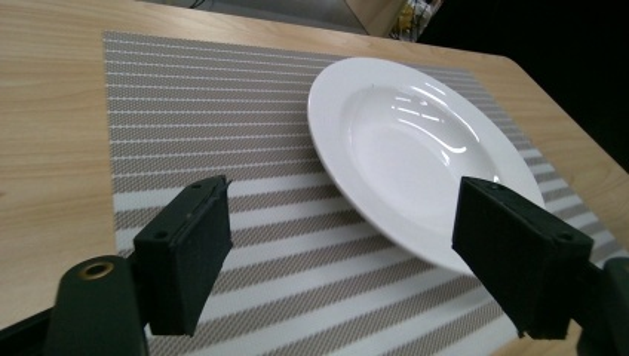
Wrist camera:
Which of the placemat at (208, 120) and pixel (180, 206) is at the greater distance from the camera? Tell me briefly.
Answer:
Of the two, the placemat at (208, 120) and pixel (180, 206), the farther is the placemat at (208, 120).
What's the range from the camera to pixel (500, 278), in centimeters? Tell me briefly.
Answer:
Pixel (500, 278) sits 7.7 cm from the camera.
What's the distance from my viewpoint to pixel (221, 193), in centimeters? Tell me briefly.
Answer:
The distance between the lens and pixel (221, 193) is 8.7 cm.
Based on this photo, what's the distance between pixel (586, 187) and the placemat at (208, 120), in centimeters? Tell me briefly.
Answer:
The distance from pixel (586, 187) to the placemat at (208, 120) is 44.5 cm.
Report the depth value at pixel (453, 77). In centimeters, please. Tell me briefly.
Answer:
Relative to the camera, pixel (453, 77) sits at a depth of 43.3 cm.
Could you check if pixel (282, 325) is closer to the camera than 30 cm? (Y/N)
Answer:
Y
